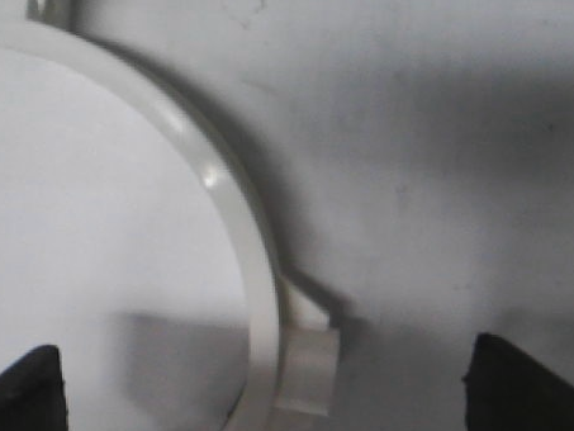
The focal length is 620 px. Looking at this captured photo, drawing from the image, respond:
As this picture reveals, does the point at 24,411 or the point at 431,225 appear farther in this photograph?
the point at 431,225

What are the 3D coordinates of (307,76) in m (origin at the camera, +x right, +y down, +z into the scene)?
(0.004, -0.030, 0.136)

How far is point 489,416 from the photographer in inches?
4.30

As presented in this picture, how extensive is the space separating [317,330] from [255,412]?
0.02 m

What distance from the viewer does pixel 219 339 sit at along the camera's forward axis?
0.14 metres

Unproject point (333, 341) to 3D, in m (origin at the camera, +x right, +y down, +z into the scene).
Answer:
(0.010, 0.026, 0.128)

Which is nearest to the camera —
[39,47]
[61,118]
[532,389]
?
[532,389]

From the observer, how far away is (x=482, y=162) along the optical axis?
0.451 ft

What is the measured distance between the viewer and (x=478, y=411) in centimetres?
11.5

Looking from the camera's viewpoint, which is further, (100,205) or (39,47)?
(100,205)

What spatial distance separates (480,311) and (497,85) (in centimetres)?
4.9

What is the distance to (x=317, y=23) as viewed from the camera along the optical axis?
5.30 inches

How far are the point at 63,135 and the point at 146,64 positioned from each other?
0.97 inches

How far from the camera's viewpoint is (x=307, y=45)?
0.14 metres

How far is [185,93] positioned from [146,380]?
6.7 centimetres

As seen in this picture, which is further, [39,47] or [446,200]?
[446,200]

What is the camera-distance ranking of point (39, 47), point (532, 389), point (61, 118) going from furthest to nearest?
point (61, 118) → point (39, 47) → point (532, 389)

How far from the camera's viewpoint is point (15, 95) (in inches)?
5.44

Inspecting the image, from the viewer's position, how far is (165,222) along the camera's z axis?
14.1cm

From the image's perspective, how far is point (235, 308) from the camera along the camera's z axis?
14.2 cm

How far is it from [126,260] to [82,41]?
1.97 inches

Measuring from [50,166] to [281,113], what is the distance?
0.177 ft

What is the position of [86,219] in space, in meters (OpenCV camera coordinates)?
(-0.046, 0.001, 0.141)
